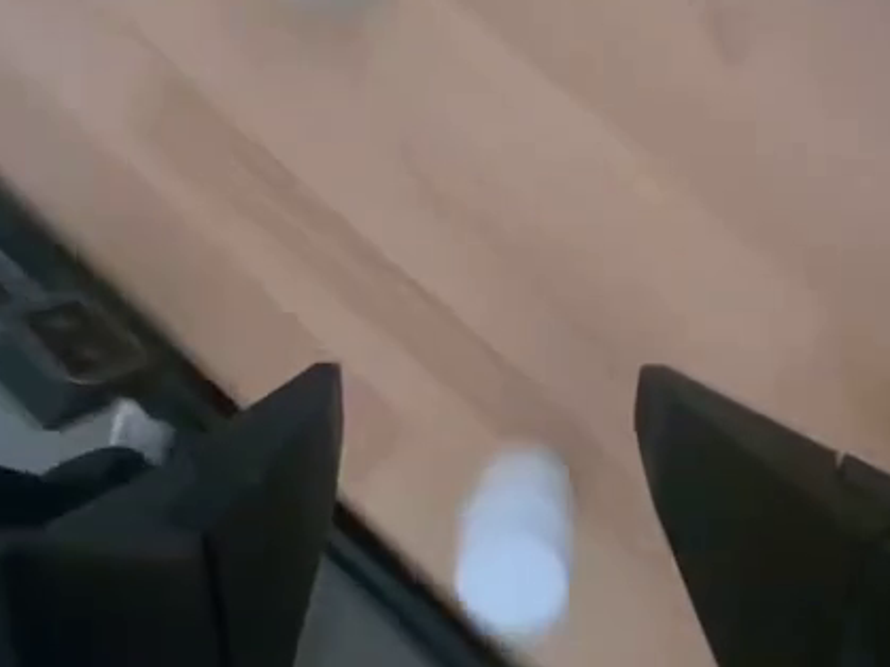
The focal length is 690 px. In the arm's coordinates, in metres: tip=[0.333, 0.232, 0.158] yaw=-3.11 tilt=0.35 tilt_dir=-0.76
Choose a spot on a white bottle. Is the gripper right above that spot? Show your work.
White bottle: at (515, 517)
Where the gripper would land: (566, 284)
Offset right in the image ≈ -0.010 m
Offset up in the image ≈ -0.067 m
Image right, in the arm's axes = (cos(yaw), sin(yaw)) = (cos(-3.11), sin(-3.11)) = (-1.000, -0.032)
Image up, in the arm's axes = (-sin(yaw), cos(yaw)) = (0.032, -1.000)
Move = offset right · image right + offset up · image up = -0.010 · (-1.000, -0.032) + (-0.067) · (0.032, -1.000) = (0.008, 0.067) m
New position = tip + move = (0.333, 0.232) + (0.008, 0.067) = (0.341, 0.299) m
Length of the move = √(0.008² + 0.067²) = 0.067 m
Lined up (within 0.02 m)? 0.067 ≥ 0.02, so no
